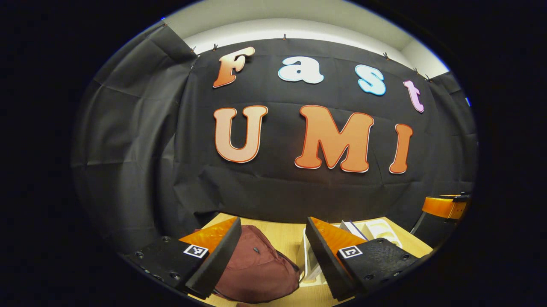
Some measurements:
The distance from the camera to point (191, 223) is 22.5in.
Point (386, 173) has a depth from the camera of 21.7in.
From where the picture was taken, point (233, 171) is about 25.8in away.
